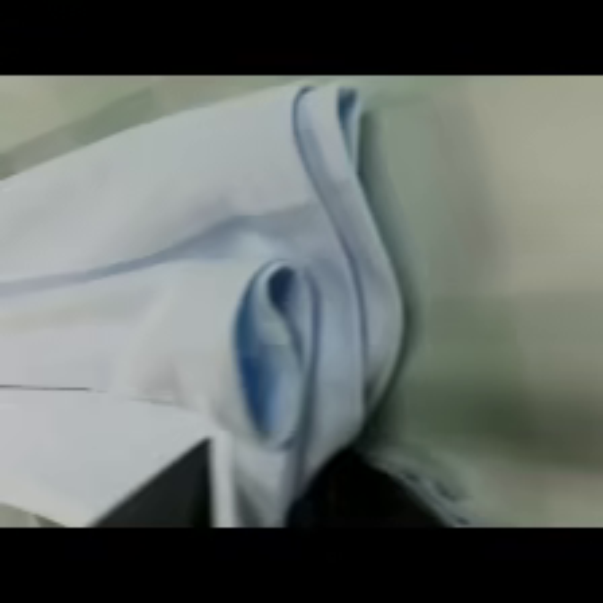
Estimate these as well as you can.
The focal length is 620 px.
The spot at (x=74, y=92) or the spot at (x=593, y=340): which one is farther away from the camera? the spot at (x=74, y=92)
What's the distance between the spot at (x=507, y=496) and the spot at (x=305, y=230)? 8.1 centimeters
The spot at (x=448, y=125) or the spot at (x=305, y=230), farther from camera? the spot at (x=305, y=230)
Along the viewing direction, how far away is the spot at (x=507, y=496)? 15.1 centimeters
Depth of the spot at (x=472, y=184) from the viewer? 12.2 centimeters
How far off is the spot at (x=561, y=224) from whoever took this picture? 11.6 centimeters
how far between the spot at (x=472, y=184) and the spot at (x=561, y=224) 1.8 centimeters
